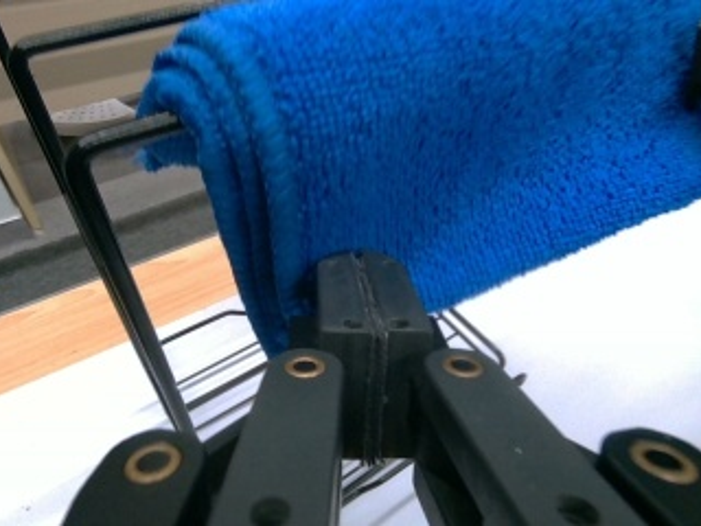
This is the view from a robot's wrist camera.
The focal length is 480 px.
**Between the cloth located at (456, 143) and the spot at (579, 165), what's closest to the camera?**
The closer one is the cloth located at (456, 143).

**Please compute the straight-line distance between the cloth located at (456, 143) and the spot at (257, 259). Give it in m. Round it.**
approx 0.05 metres

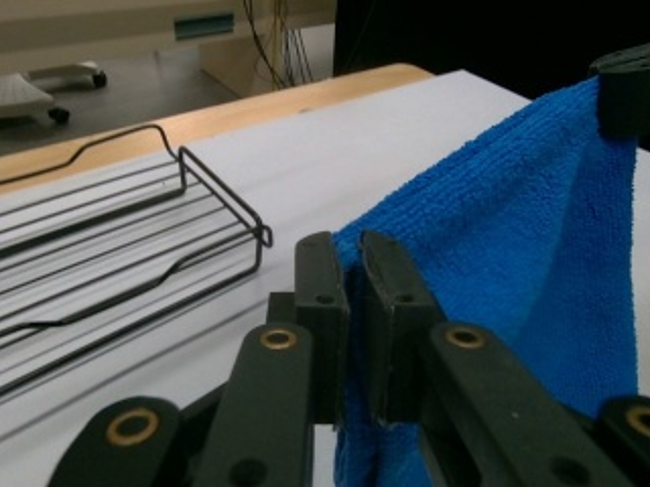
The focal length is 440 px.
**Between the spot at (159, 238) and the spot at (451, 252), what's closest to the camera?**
The closer one is the spot at (451, 252).

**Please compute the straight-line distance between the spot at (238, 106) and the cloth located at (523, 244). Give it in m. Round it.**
approx 0.45 metres

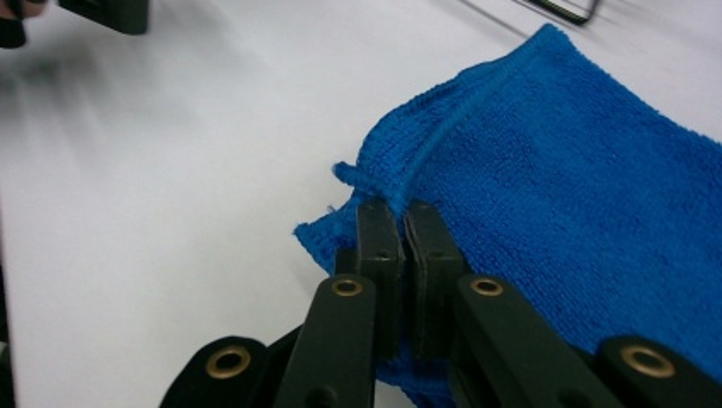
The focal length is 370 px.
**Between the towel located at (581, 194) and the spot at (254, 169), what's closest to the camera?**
The closer one is the towel located at (581, 194).

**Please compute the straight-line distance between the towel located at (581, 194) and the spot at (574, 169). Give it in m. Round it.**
approx 0.01 metres

